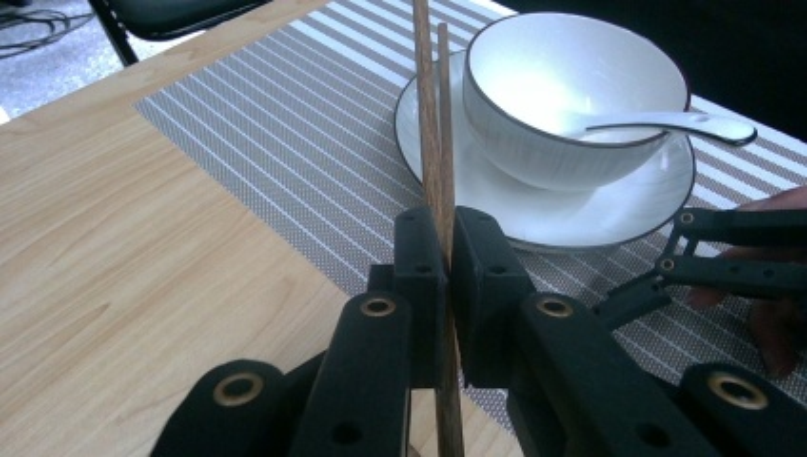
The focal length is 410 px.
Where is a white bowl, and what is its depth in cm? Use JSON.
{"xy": [556, 63], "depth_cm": 24.9}
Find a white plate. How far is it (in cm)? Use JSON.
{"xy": [552, 221], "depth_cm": 23.8}
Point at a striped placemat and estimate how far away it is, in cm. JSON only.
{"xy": [278, 117], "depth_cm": 29.7}
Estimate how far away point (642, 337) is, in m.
0.206
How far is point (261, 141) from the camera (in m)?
0.283
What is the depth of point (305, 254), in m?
0.232
